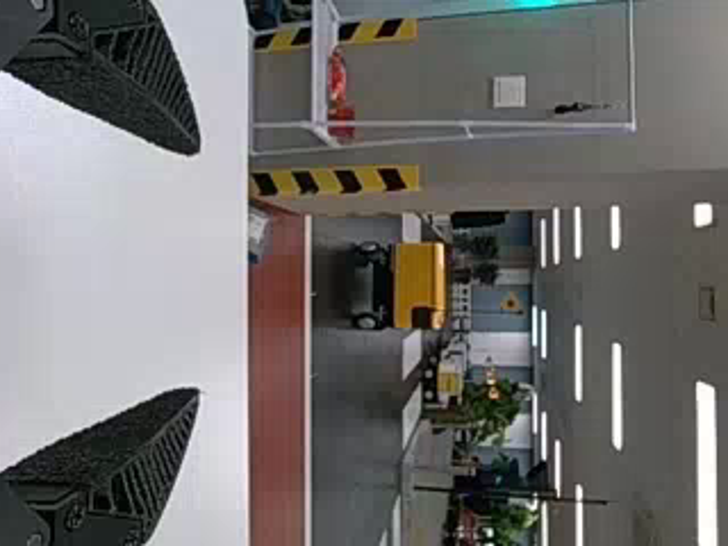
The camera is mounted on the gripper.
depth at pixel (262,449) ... 2.50 metres
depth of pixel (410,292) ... 4.05 metres
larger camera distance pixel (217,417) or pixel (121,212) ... Pixel (217,417)
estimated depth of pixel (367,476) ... 4.65 metres
